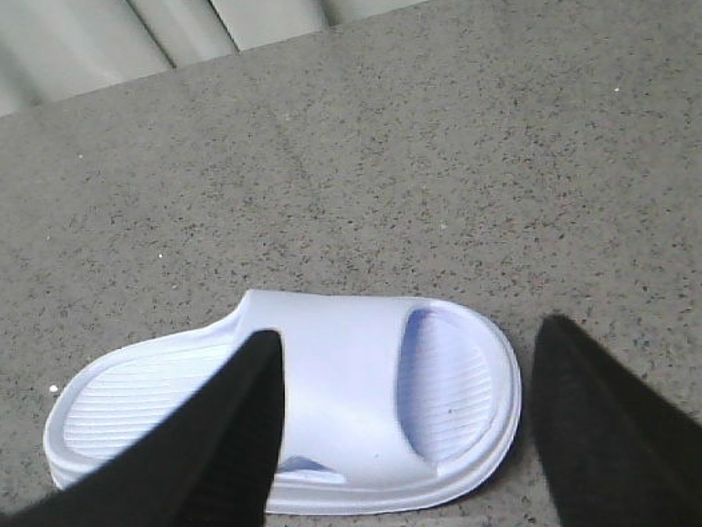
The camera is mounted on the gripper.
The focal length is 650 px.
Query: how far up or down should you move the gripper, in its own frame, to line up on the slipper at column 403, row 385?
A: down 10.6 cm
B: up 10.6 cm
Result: A
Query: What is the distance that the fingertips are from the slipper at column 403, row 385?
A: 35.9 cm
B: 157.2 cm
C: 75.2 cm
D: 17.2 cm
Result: D
